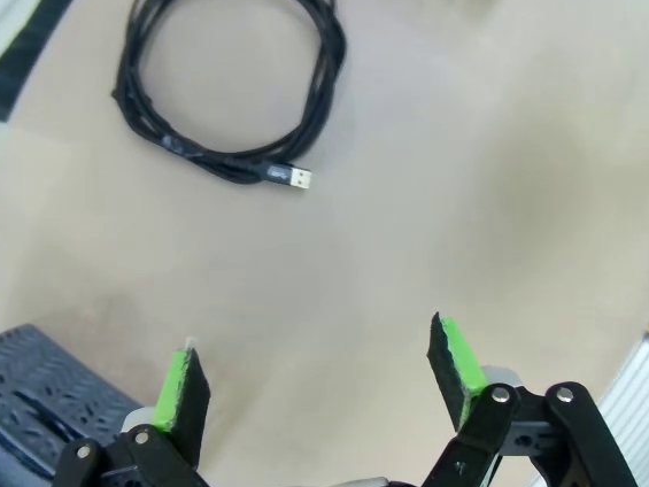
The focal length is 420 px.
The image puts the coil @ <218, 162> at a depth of 0.272 meters.
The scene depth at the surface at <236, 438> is 0.321 meters.
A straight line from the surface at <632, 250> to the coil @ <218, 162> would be 0.351 meters long.
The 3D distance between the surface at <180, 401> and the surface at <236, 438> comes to 0.247 meters.
